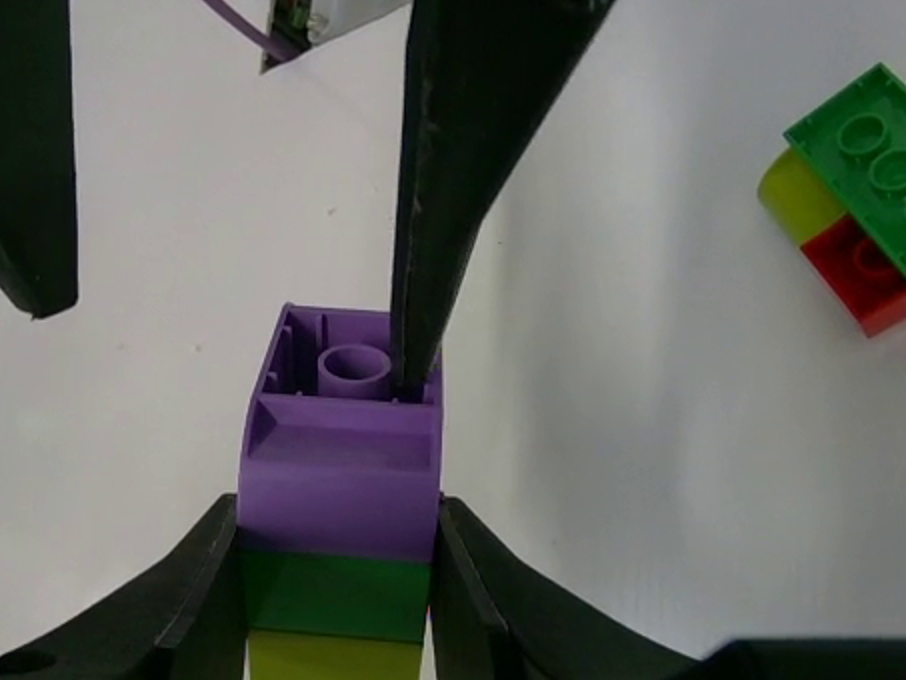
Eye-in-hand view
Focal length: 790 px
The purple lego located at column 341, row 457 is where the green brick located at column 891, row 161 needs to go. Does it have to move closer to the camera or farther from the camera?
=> closer
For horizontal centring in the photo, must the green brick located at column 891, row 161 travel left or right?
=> left
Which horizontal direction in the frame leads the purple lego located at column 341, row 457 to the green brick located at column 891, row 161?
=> right
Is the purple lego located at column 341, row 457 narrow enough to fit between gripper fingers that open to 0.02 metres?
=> no
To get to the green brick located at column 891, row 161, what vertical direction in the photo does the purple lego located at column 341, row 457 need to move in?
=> up
